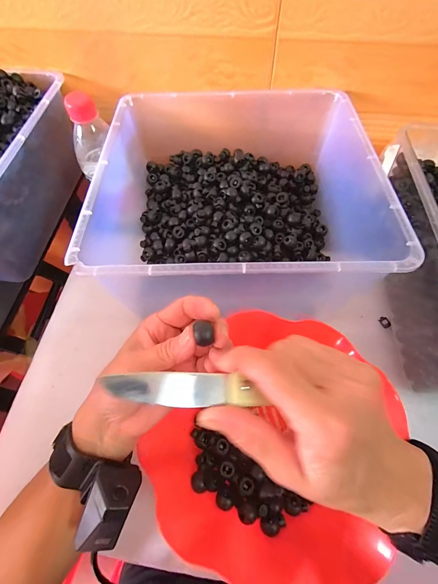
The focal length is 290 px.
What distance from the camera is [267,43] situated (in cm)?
36.5

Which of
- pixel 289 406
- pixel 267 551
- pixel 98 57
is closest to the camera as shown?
pixel 289 406

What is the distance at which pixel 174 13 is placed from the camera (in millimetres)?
353

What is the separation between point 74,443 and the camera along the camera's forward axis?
23.7 centimetres

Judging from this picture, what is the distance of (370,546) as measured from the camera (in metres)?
0.242

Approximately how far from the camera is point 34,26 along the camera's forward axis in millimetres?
387

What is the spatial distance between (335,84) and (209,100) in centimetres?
17.0

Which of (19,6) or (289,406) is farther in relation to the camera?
(19,6)

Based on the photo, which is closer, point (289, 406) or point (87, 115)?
point (289, 406)

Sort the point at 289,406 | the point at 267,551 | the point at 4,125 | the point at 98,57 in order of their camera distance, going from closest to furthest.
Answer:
the point at 289,406, the point at 267,551, the point at 4,125, the point at 98,57

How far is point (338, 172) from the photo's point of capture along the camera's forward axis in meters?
0.388

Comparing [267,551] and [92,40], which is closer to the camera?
[267,551]

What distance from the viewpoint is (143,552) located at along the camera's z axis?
0.276 metres

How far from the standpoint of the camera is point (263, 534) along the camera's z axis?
0.257 m

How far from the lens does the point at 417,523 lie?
6.73 inches

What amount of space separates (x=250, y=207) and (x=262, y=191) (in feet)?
0.126

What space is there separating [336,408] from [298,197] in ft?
1.186

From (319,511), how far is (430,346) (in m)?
0.189

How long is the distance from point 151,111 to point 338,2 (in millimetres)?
249

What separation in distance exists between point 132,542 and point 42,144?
1.570 ft

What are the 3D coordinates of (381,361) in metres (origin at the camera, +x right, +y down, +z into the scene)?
(0.193, 0.082, 0.349)

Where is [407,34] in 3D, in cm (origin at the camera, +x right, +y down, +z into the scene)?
(21.6, -29.5, 33.8)

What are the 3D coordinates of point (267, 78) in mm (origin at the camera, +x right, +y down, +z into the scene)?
(65, -287, 396)
